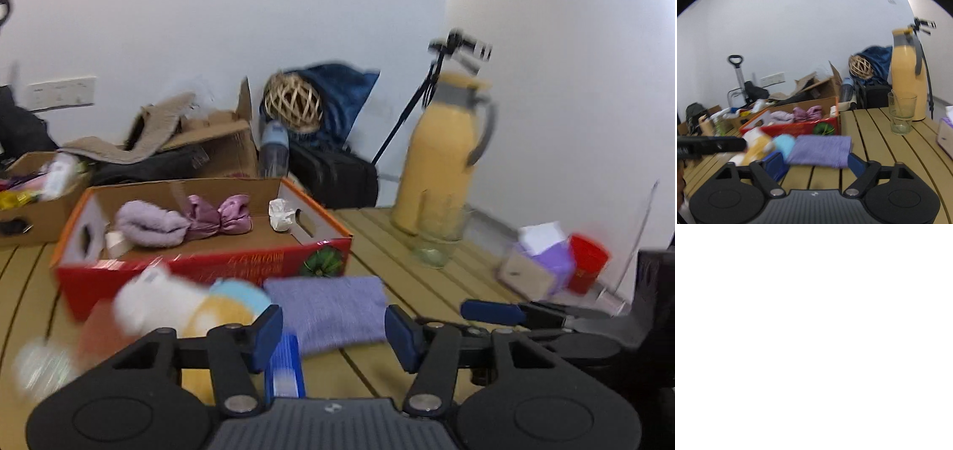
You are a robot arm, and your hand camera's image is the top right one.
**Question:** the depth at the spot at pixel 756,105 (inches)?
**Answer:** The spot at pixel 756,105 sits about 23 inches away.

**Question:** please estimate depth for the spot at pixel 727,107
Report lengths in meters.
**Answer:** 1.30 meters.

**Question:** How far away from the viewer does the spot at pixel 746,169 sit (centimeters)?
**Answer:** It's 8 centimeters away.

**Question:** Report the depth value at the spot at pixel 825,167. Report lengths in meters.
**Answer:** Approximately 0.26 meters.

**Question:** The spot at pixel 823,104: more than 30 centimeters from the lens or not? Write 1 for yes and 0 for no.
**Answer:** 1

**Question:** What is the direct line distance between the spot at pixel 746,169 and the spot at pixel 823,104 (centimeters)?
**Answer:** The distance is about 47 centimeters.

